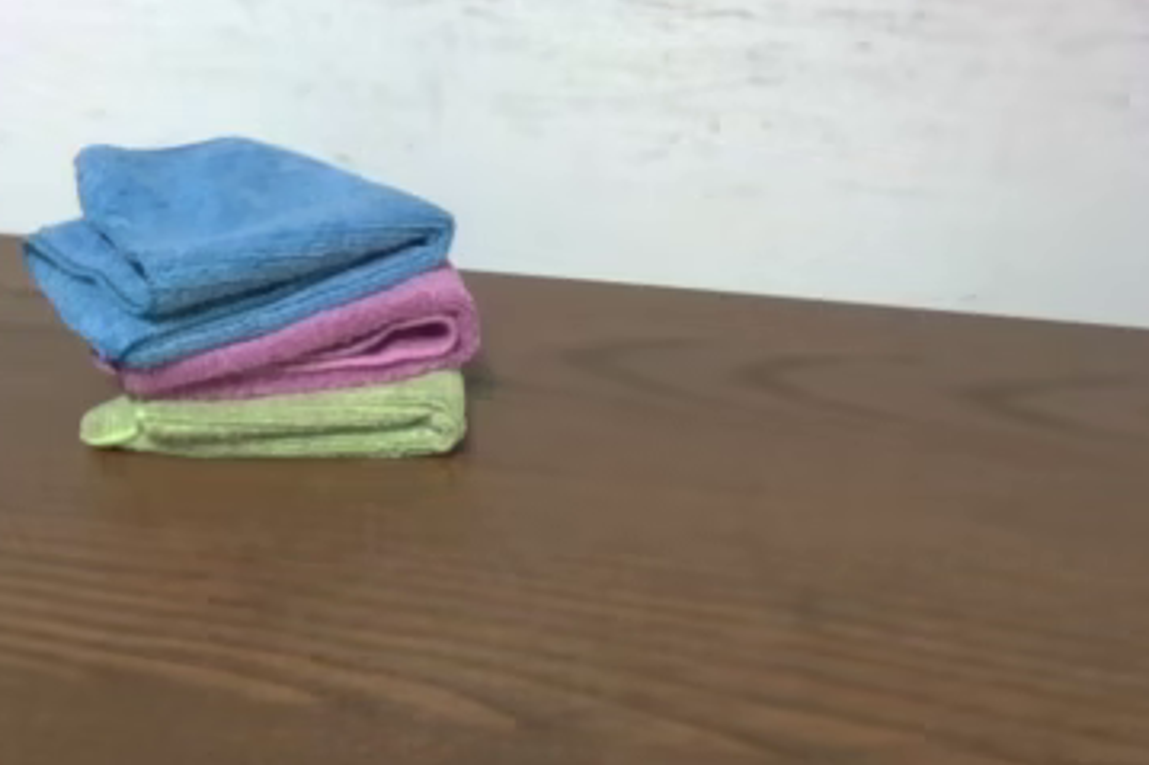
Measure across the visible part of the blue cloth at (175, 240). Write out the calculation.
True span ~ 14.7 cm
Edge pixels: (40, 281), (374, 182)
Apparent span = sqrt((374 - 40)**2 + (281 - 182)**2) = 348 px
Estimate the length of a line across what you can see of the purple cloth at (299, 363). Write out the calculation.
True span ~ 12.5 cm
Edge pixels: (189, 399), (475, 308)
Apparent span = sqrt((475 - 189)**2 + (399 - 308)**2) = 300 px
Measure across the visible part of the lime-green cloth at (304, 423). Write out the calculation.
True span ~ 15.5 cm
Edge pixels: (88, 441), (461, 411)
Apparent span = sqrt((461 - 88)**2 + (441 - 411)**2) = 374 px
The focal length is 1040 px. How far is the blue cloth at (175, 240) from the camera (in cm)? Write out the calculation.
Distance from the camera = focal length * true span / apparent span = 1040 * 14.7 / 348 = 43.9 cm
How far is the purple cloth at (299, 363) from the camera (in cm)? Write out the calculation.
Distance from the camera = focal length * true span / apparent span = 1040 * 12.5 / 300 = 43.3 cm
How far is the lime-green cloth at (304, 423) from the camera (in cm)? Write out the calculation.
Distance from the camera = focal length * true span / apparent span = 1040 * 15.5 / 374 = 43.1 cm
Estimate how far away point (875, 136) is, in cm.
57.7
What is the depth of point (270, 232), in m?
0.42
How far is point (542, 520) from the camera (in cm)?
40.9
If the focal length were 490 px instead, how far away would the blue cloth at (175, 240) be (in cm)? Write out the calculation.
Distance from the camera = focal length * true span / apparent span = 490 * 14.7 / 348 = 20.7 cm
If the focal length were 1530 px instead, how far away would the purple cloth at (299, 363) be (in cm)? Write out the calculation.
Distance from the camera = focal length * true span / apparent span = 1530 * 12.5 / 300 = 63.8 cm
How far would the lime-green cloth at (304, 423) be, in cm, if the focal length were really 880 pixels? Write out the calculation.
Distance from the camera = focal length * true span / apparent span = 880 * 15.5 / 374 = 36.5 cm
